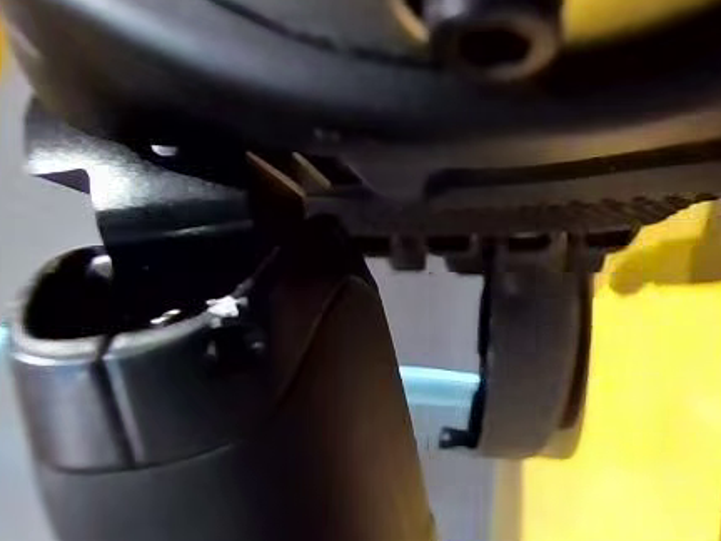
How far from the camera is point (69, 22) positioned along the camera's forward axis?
0.06 meters

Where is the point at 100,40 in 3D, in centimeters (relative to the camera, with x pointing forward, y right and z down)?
(5.5, -2.5, -2.2)

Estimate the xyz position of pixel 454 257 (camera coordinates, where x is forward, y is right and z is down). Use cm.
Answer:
(8.1, 1.5, -0.2)

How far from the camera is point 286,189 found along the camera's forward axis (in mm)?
64

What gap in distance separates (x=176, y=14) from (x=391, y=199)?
2.9 cm

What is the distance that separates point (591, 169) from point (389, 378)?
0.04 m

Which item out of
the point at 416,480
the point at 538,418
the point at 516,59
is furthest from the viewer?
the point at 538,418

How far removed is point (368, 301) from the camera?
70 mm

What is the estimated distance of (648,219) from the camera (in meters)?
0.07

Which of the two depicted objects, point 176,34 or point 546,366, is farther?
point 546,366

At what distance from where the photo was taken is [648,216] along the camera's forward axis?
68 millimetres

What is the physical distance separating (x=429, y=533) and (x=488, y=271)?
0.05 metres

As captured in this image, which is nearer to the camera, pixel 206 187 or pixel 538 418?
pixel 206 187

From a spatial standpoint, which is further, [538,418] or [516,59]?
[538,418]

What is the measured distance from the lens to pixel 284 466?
55 mm

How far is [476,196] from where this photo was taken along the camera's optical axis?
63 mm

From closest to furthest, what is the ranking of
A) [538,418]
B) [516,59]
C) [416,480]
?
[516,59]
[416,480]
[538,418]

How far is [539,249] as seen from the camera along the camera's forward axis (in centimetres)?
8.3

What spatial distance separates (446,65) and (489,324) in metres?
0.06

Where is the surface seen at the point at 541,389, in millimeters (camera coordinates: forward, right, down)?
(103, 39, 26)

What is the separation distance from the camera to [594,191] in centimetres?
6.0

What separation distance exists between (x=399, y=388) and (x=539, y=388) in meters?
0.04

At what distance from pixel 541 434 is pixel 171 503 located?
0.277 feet
